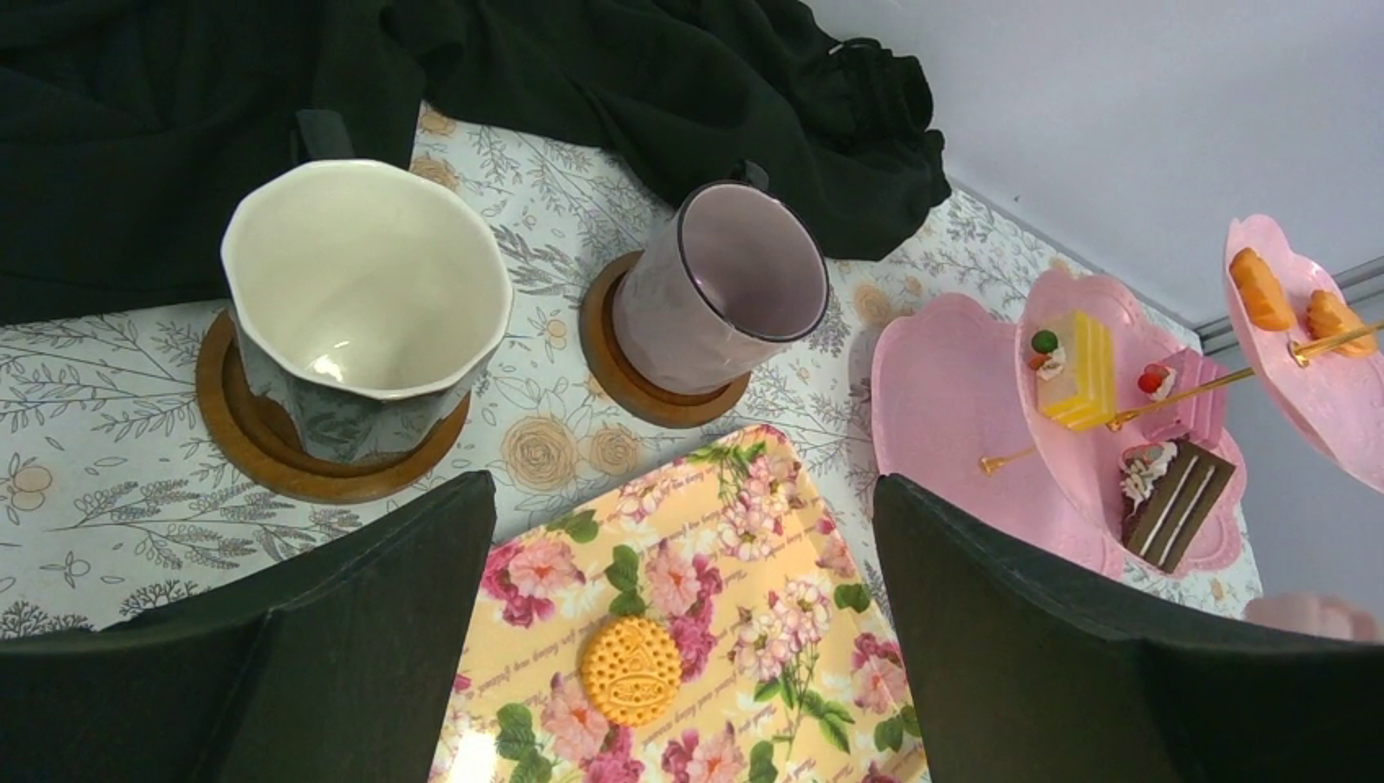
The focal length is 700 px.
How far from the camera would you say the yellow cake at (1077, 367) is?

About 39.8cm from the camera.

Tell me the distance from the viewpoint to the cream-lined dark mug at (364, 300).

The cream-lined dark mug at (364, 300) sits about 29.1cm away.

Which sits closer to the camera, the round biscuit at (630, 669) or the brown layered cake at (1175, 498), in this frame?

Looks like the round biscuit.

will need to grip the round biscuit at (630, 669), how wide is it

That'd be about 4.7cm.

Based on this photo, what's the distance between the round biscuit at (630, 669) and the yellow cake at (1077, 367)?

Roughly 29.6cm in a straight line.

